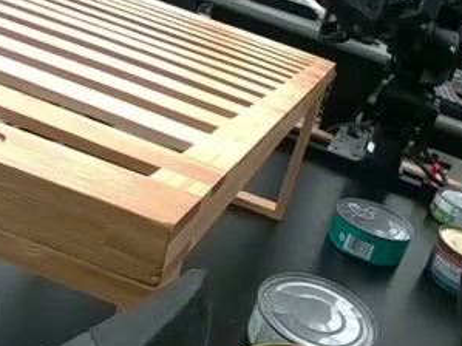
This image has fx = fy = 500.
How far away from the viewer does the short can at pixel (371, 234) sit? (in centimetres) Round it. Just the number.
48
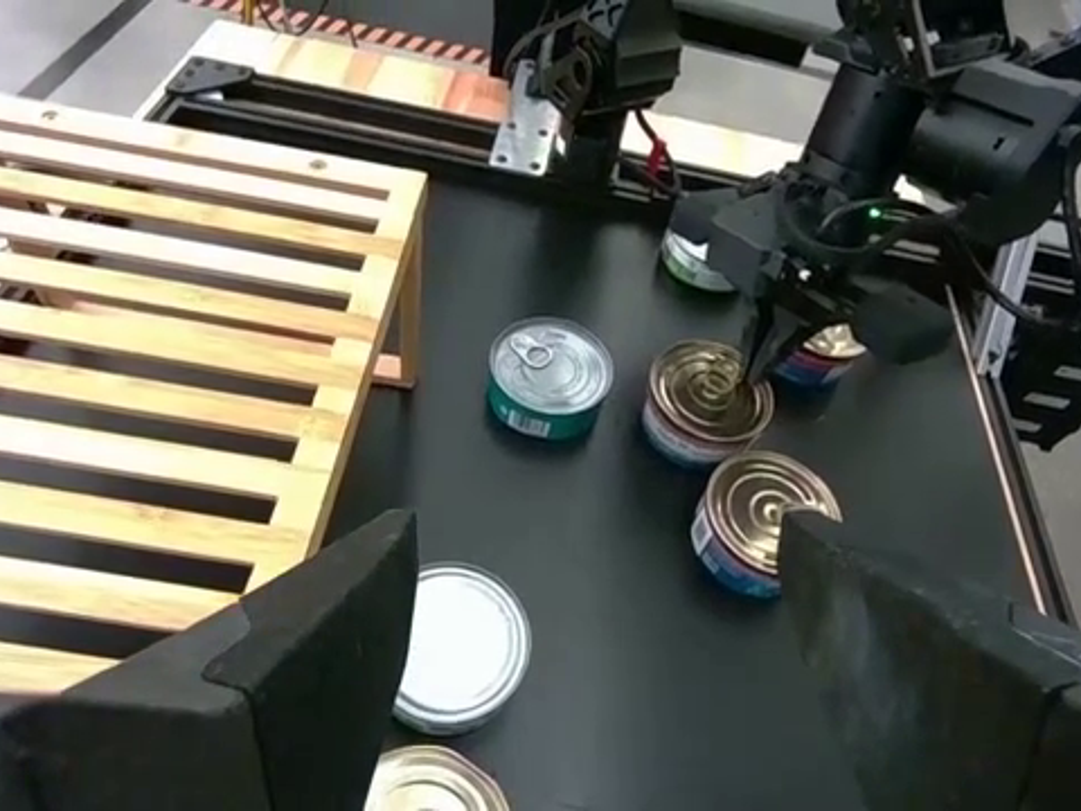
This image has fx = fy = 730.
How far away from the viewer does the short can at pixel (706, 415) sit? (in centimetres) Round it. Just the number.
49
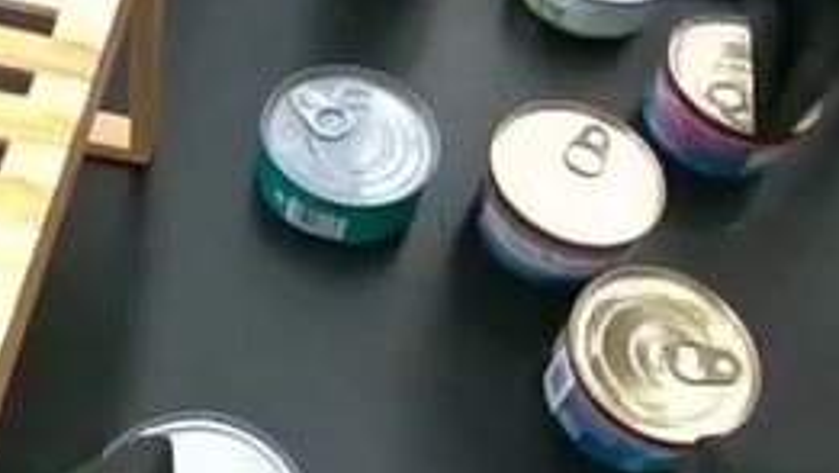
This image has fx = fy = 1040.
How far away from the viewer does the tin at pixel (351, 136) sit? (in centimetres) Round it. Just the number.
49
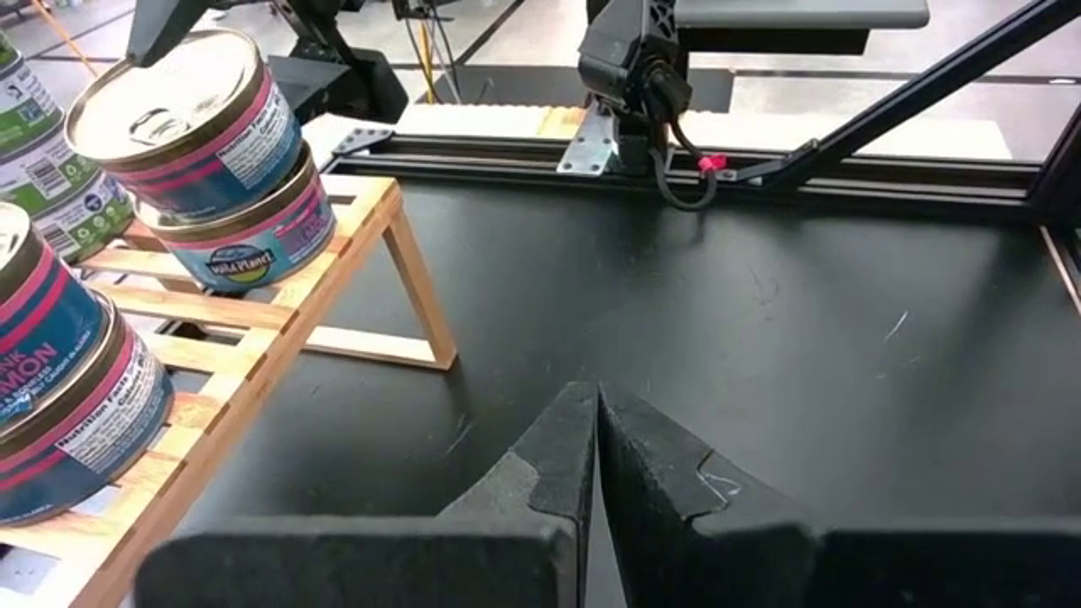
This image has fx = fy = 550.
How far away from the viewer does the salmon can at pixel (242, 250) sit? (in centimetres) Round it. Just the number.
26
